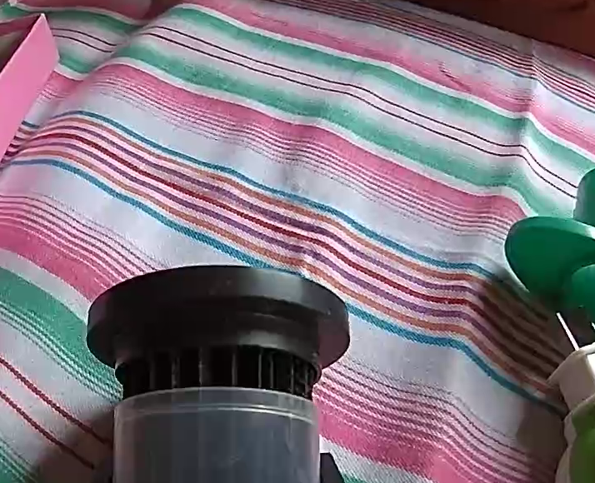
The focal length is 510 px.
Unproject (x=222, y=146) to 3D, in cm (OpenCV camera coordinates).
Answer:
(-2.9, -3.8, 19.8)

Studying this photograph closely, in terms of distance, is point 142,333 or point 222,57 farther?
point 222,57

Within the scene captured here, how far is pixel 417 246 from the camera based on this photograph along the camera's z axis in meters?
0.172

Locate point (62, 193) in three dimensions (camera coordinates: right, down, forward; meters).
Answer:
(-0.082, -0.019, 0.169)

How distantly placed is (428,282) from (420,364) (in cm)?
3.0

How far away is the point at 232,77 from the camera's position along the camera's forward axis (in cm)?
23.2

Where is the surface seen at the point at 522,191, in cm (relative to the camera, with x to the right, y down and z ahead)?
(9.1, -2.3, 19.3)

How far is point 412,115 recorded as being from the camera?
221mm

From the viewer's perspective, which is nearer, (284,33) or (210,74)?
(210,74)

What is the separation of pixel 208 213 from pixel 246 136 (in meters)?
0.044

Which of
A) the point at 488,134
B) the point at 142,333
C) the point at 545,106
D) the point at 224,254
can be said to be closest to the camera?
the point at 142,333

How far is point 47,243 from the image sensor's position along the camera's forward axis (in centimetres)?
15.4

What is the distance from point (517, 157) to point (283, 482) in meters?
0.177

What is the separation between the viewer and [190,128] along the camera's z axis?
206 mm

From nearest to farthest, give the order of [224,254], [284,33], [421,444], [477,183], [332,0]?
[421,444] → [224,254] → [477,183] → [284,33] → [332,0]

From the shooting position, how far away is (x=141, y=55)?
0.235 metres

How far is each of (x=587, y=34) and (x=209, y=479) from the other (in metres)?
0.332

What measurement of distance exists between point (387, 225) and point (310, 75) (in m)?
0.097

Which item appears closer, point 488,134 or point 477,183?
point 477,183

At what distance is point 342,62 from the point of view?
0.245 m

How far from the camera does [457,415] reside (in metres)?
0.133

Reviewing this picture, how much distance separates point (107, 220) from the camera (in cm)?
16.6

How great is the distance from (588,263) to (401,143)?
92 mm
